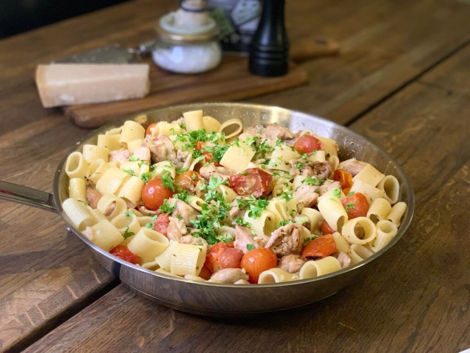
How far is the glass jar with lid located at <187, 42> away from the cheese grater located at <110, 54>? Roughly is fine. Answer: The distance is about 10cm.
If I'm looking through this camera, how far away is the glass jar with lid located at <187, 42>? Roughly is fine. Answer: Its depth is about 97cm.
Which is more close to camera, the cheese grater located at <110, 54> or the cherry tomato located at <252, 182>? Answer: The closer one is the cherry tomato.
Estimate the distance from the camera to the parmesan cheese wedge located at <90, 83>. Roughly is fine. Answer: Approximately 90cm.
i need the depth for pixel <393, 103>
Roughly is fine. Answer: Roughly 96cm.
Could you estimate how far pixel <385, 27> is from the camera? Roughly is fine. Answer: That's 119cm.
